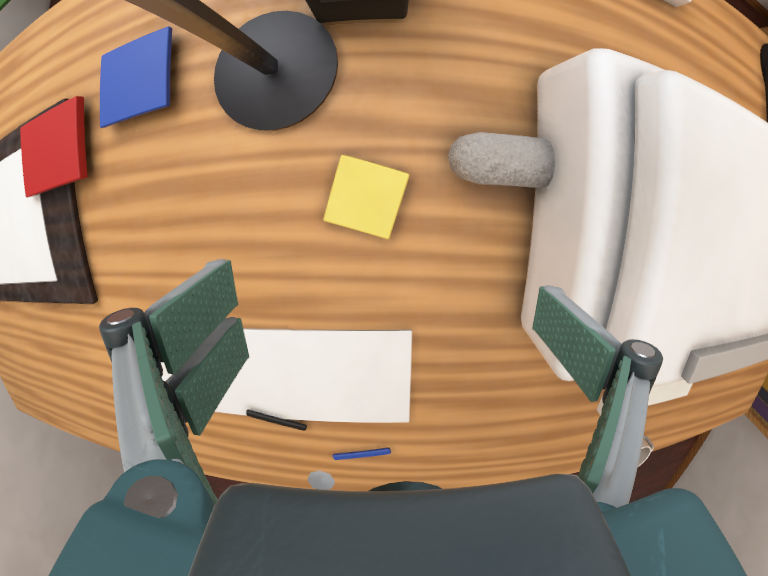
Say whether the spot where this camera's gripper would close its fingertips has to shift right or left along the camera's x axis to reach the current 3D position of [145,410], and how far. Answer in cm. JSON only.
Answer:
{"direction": "left", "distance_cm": 5.5}

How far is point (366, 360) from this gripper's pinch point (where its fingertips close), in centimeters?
41.6

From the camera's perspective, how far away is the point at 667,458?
186.6cm

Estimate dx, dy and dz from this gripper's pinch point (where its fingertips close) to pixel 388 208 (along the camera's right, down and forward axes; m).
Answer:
(0.004, -0.124, 0.293)

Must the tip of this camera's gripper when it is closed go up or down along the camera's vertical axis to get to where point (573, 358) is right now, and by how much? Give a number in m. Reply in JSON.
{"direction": "down", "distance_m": 0.020}

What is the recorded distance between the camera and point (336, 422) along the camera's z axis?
0.639m

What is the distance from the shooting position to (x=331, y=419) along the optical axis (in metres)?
0.630

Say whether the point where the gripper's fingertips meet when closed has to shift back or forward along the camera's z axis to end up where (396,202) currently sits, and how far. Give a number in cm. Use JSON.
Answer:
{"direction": "forward", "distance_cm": 28.9}

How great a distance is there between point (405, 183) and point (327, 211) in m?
0.118

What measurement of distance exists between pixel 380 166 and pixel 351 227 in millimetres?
97

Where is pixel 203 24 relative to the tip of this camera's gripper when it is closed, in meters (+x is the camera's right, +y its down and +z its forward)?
(-0.157, -0.237, 0.021)

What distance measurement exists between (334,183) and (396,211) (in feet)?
0.316

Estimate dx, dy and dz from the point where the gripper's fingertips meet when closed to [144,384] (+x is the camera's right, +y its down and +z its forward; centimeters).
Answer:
(-6.2, 1.2, -10.9)

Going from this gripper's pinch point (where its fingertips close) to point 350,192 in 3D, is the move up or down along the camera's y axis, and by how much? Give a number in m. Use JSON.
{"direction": "up", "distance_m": 0.146}

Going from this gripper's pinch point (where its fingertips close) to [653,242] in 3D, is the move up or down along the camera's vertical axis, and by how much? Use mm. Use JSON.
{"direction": "up", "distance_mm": 56}

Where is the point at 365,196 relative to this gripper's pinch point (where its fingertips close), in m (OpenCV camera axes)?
(-0.028, -0.141, 0.287)

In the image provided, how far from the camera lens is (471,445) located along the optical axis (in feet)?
2.177

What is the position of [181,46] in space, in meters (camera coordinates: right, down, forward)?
(-0.328, -0.391, 0.378)

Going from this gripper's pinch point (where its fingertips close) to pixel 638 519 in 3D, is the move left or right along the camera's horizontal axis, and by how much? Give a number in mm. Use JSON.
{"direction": "right", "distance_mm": 35}

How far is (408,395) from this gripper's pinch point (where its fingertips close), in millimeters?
469
